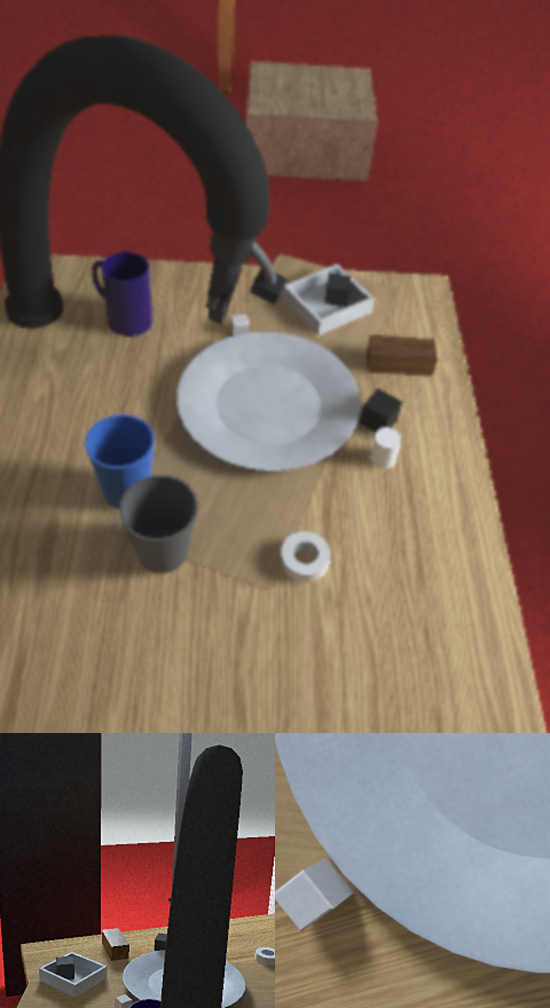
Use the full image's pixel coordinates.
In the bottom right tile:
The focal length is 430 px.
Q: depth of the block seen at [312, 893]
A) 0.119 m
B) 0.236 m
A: B
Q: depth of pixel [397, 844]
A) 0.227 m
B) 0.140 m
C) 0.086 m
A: A
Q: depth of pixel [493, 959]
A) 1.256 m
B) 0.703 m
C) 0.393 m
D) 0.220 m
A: D
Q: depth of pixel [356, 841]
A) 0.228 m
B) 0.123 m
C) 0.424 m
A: A
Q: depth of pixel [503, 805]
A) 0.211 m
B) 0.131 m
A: A
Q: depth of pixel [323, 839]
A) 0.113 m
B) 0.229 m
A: B
